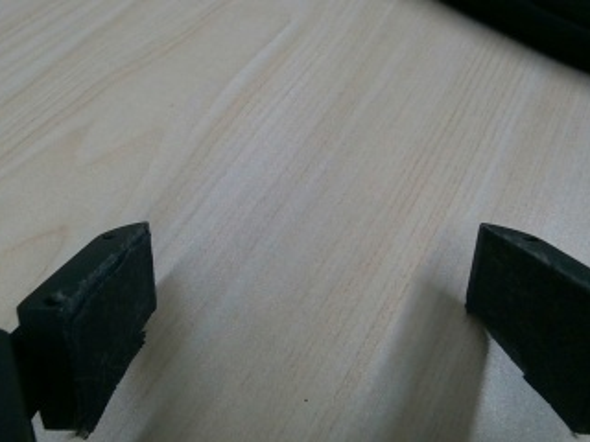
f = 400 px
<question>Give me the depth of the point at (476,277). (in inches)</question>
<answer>3.6 inches.</answer>
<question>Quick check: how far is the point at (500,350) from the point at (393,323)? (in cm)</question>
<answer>2.7 centimeters.</answer>
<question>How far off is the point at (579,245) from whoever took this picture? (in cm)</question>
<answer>11.7 centimeters.</answer>
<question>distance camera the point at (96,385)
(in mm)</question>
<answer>65 millimeters.</answer>
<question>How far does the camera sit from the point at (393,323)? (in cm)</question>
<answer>10.4 centimeters.</answer>
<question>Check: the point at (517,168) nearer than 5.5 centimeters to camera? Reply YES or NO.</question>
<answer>NO.</answer>
